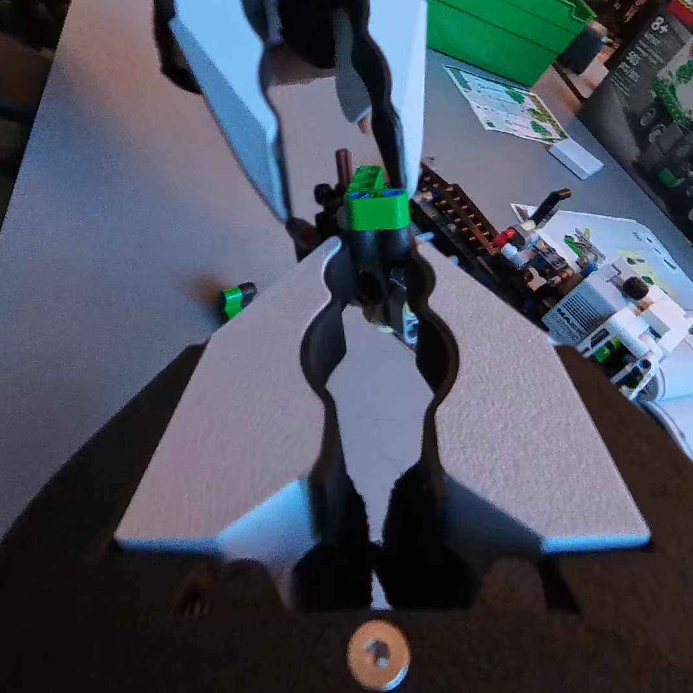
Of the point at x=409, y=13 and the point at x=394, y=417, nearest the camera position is the point at x=409, y=13.
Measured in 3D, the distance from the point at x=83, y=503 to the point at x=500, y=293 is 29.0 cm.
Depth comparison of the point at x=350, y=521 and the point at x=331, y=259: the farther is the point at x=350, y=521.
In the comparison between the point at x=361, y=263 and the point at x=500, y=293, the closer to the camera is the point at x=361, y=263.
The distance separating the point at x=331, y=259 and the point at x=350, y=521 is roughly 12.7 cm.
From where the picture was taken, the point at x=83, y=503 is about 7.3 cm away.
